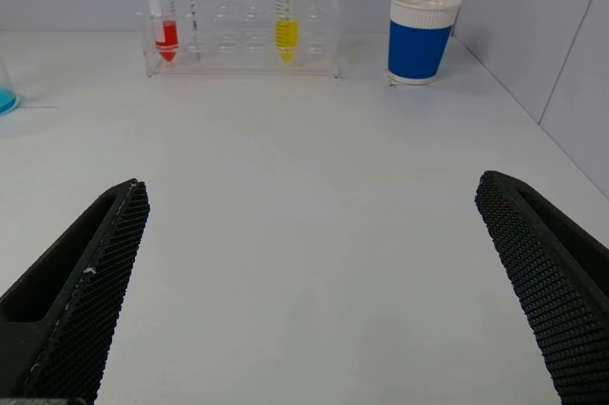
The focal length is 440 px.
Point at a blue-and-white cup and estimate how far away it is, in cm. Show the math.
Pixel: (423, 13)
Endpoints: (389, 35), (448, 38)
Size in the image = √((448 - 389)² + (38 - 35)²) = 59 px
Physical size ≈ 6.4 cm
Distance = focal length · physical size / size in the image = 440 · 6.4 / 59 = 47.7 cm
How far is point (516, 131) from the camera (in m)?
0.435
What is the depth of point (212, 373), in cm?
23.0
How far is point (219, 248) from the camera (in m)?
0.305
